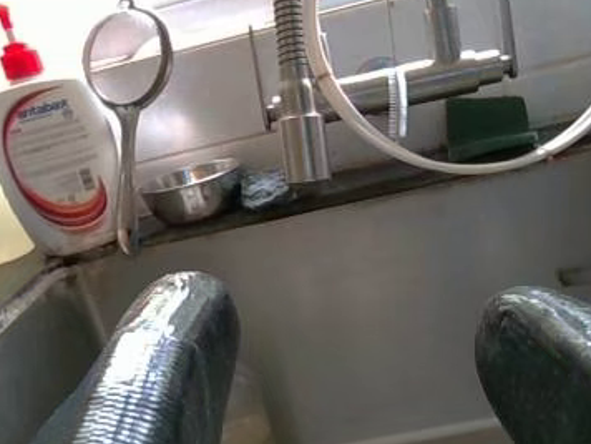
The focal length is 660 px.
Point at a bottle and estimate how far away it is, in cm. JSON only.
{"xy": [52, 138], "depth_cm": 49.6}
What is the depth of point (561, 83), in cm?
52.7
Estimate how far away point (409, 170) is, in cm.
50.3
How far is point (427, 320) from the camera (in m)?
0.536
